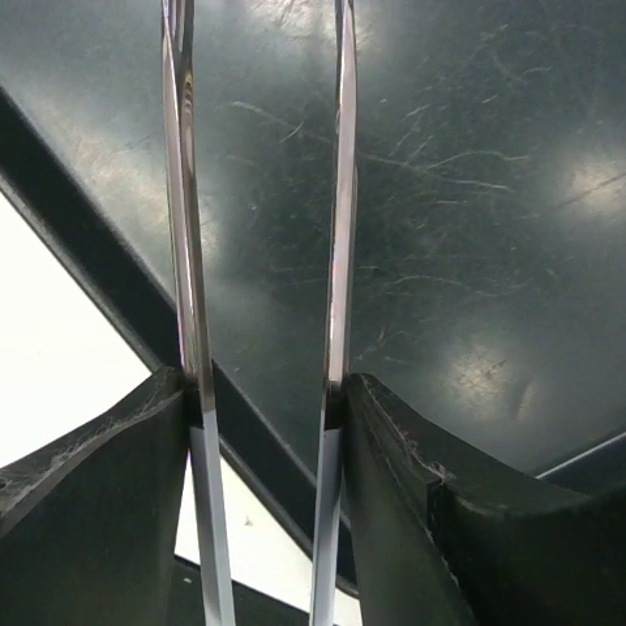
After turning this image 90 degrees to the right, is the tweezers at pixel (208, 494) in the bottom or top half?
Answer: top
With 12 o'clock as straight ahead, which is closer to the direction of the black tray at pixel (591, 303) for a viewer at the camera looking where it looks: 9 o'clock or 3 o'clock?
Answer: 3 o'clock
